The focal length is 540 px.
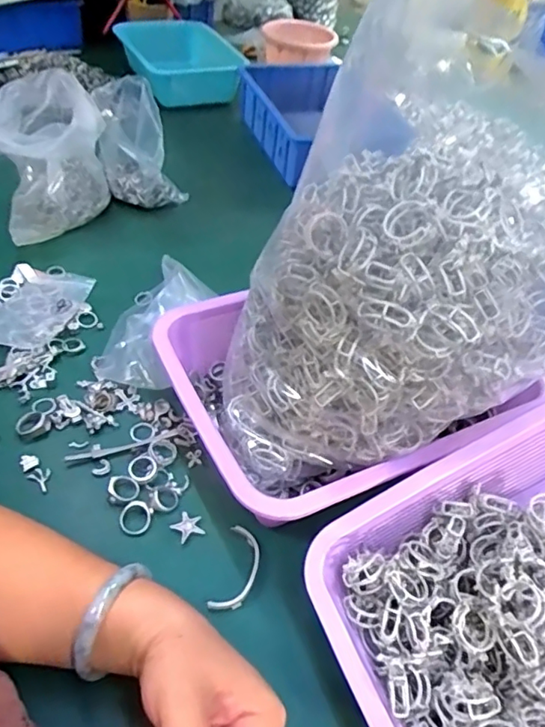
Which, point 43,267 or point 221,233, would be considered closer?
point 43,267

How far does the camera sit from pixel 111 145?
2.289ft

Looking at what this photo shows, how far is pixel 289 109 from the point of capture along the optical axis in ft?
3.229

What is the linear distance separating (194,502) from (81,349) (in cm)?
20.5

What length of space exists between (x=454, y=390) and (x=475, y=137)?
30.75 inches

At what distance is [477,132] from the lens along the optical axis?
3.187 ft

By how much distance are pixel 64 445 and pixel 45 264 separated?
263 millimetres

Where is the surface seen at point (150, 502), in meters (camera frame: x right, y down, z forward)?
(-0.096, 0.110, 0.425)

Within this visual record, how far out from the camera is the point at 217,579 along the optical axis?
39.1cm

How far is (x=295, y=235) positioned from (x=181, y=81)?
2.438 feet

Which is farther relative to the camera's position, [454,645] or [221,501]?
[221,501]

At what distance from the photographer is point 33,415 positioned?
469 millimetres

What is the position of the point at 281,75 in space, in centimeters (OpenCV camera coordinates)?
(1.4, -49.5, 93.9)

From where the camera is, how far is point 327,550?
0.359 metres

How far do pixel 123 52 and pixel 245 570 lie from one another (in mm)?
1043

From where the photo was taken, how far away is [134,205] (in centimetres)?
72.6

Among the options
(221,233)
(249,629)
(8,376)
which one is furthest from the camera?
(221,233)

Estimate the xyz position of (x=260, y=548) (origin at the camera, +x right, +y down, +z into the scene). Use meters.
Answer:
(-0.009, 0.142, 0.415)

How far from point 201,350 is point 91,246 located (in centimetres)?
26.9

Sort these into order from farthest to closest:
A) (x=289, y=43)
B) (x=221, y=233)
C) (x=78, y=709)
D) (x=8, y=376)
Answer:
(x=289, y=43) → (x=221, y=233) → (x=8, y=376) → (x=78, y=709)

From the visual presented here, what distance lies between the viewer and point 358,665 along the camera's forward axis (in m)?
0.329

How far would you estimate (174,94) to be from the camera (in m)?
0.951

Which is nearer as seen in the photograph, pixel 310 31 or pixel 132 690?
pixel 132 690
